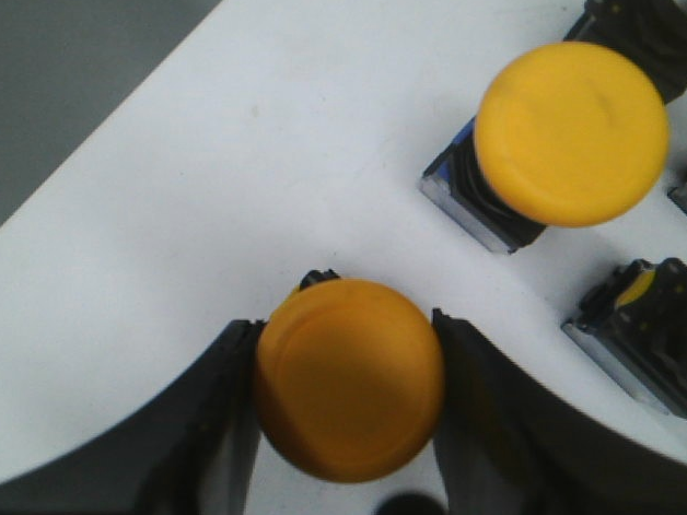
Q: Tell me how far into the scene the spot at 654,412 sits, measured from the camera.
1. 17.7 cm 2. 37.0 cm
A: 1
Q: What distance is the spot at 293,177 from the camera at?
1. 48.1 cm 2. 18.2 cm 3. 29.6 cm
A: 2
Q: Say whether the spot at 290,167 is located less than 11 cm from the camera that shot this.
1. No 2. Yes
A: 1
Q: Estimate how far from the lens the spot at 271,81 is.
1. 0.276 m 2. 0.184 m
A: 2
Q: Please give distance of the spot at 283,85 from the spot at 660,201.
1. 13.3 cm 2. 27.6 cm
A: 1
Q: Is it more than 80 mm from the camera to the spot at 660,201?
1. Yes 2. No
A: 1
